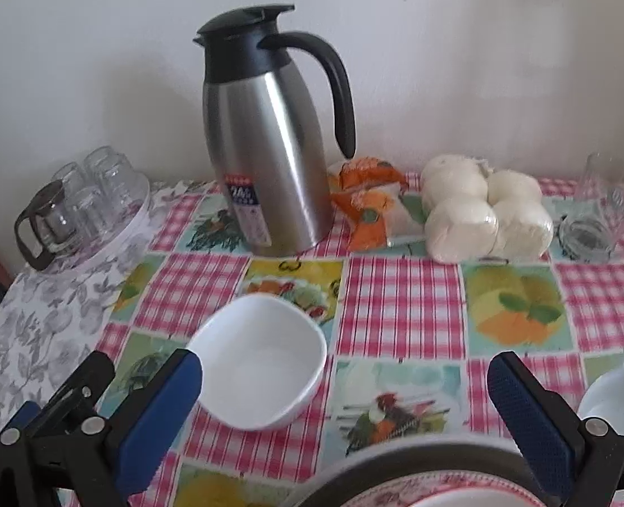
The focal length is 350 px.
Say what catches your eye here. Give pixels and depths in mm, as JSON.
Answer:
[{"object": "metal pan", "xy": [330, 479], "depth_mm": 182}, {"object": "steel thermos jug", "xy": [268, 147], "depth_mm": 327}]

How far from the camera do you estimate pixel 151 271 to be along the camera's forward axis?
0.437 m

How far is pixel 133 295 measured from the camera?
410mm

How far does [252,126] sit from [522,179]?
30.2cm

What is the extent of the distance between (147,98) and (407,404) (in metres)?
0.593

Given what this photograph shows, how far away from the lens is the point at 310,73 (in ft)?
1.472

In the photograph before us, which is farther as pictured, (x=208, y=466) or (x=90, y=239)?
(x=90, y=239)

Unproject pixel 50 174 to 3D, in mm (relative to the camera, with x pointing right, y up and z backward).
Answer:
(-656, 191, -663)

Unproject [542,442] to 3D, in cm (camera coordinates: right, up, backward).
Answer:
(5.7, -4.9, -6.3)

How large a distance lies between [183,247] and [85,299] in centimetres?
17.5

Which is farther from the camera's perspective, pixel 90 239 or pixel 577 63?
pixel 90 239

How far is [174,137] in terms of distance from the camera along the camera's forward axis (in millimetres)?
557

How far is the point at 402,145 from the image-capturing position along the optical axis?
50.7cm

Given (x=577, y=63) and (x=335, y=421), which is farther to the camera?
(x=577, y=63)

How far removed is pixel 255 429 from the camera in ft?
0.718

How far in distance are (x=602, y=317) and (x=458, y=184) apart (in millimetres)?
225

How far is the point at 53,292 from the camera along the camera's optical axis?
447 mm

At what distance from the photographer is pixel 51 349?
368 millimetres
